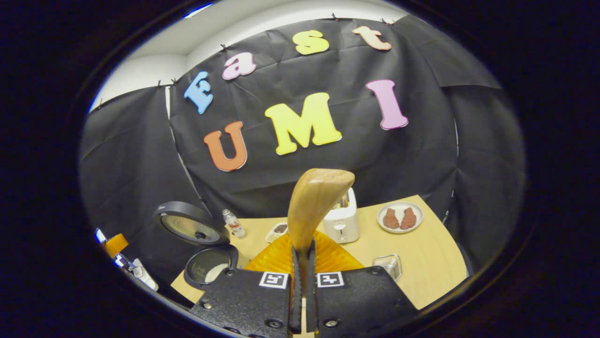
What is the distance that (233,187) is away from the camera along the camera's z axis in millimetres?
883

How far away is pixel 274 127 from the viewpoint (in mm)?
776

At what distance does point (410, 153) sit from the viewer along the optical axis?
665mm

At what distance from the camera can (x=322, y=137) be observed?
29.44 inches

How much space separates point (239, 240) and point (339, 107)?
93.4 cm

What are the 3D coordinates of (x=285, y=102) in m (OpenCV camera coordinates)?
(-0.080, -0.423, 0.726)

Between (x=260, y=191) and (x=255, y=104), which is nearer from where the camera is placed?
(x=255, y=104)

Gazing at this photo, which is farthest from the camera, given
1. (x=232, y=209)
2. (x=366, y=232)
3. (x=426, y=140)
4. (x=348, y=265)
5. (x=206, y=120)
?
(x=232, y=209)

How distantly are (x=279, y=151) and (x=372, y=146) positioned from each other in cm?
49.4

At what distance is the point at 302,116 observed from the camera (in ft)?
2.42

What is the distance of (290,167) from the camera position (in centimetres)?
81.7

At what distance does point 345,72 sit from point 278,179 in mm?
782

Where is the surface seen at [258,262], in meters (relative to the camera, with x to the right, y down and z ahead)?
(-0.029, 0.070, 0.083)

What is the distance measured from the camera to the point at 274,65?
65.1 centimetres

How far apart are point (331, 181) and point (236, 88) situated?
94.5 cm

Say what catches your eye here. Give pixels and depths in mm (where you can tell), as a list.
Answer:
- wooden spoon [314, 206]: 90 mm
- white plate [400, 217]: 508 mm
- little bottle [233, 223]: 632 mm
- clear small box [388, 263]
- white toaster [343, 220]: 456 mm

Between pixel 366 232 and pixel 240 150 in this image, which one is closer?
pixel 366 232

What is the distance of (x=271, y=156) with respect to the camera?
32.26 inches
